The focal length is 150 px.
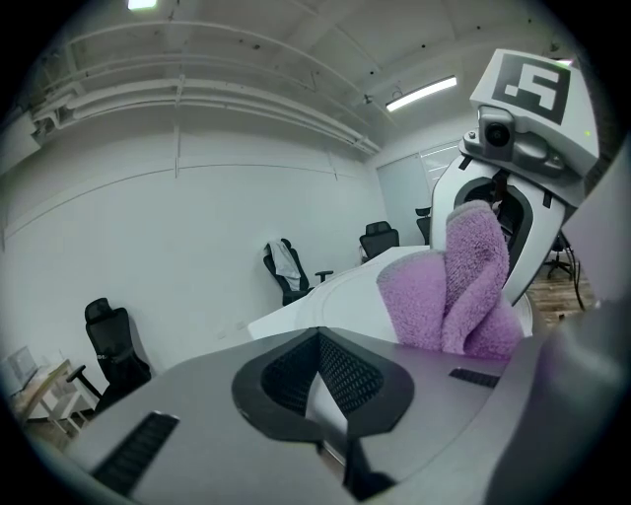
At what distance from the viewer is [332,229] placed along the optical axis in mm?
2412

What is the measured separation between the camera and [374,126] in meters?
2.81

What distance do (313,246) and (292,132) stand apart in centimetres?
191.0

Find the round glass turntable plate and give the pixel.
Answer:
(345,302)

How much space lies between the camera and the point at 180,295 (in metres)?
1.11

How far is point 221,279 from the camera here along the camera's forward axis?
4.522 feet

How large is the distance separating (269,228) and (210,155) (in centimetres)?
111.5

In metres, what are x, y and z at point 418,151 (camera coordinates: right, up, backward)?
(2.163, 2.186, -2.401)

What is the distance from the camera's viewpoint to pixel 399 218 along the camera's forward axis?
3.16 meters

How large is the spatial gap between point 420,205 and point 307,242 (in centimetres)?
263.0

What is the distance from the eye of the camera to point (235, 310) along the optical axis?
1.45 meters

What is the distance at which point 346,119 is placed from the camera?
2555 mm

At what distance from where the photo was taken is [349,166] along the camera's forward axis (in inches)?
114.37

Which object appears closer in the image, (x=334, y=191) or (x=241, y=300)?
(x=241, y=300)

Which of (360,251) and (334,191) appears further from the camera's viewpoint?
(360,251)

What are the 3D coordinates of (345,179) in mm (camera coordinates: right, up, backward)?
(594, 1518, -2759)

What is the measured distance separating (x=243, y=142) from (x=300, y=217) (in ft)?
4.14

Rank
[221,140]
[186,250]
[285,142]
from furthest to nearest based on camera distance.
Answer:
[285,142] → [221,140] → [186,250]
